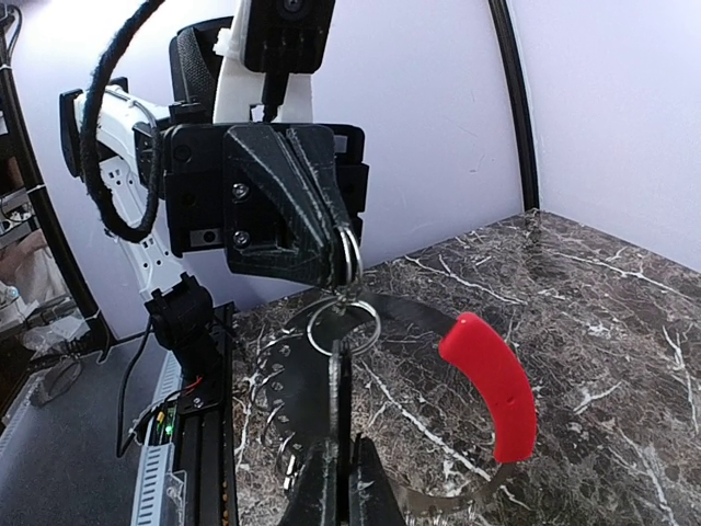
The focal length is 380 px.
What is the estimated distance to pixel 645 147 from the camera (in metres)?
0.46

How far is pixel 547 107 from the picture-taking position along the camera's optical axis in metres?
0.67

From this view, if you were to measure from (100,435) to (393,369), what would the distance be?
429 mm

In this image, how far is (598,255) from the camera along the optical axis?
53.0 centimetres

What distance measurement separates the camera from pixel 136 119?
0.992ft

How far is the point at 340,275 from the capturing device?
4.41 inches

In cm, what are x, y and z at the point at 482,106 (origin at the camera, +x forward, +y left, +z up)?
(72.8, -30.9, 34.1)

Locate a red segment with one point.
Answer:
[491,384]

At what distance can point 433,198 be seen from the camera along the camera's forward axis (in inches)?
30.30

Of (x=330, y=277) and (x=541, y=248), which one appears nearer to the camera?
(x=330, y=277)

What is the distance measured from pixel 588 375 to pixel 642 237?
0.38m

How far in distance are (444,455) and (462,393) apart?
0.08 m

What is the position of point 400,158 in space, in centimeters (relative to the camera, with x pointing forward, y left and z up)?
(72.1, -12.0, 21.0)

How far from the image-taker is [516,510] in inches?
9.35

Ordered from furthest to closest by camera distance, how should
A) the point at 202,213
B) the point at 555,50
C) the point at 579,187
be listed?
the point at 579,187 → the point at 555,50 → the point at 202,213

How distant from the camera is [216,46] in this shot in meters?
0.15

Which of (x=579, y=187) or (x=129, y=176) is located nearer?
(x=129, y=176)

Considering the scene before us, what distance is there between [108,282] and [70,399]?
0.801 ft

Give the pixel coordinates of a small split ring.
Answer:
(343,326)
